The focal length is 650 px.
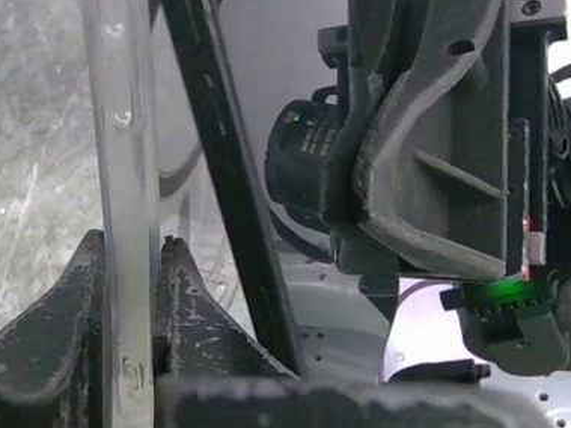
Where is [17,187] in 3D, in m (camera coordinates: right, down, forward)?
(-0.155, -0.015, 0.358)

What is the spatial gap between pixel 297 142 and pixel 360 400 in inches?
8.73

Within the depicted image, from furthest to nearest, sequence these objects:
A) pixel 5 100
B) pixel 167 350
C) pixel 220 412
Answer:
pixel 5 100 → pixel 167 350 → pixel 220 412

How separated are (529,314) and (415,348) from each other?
23.6 cm

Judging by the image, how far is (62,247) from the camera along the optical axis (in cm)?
37.5

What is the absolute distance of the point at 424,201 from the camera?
0.589 ft

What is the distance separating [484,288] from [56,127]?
0.879 feet

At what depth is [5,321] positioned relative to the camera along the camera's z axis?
321mm

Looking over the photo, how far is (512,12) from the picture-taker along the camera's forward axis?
226 millimetres

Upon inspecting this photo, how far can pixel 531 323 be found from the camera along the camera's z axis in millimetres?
315

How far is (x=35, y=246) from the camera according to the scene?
35.6 centimetres

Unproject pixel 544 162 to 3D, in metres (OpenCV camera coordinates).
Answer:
(0.080, -0.017, 0.220)

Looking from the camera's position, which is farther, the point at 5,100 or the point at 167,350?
the point at 5,100

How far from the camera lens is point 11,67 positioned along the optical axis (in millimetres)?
383

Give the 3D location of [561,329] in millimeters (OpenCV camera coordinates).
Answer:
(122, 51, 323)

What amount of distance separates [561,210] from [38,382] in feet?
0.906

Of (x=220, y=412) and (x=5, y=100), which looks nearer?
(x=220, y=412)

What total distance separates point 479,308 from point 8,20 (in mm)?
324

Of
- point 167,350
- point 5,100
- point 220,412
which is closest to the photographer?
point 220,412

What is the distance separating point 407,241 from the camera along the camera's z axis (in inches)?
6.26

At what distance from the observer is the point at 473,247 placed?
0.656ft

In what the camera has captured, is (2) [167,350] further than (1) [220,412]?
Yes

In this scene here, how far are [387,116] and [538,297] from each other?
7.28 inches
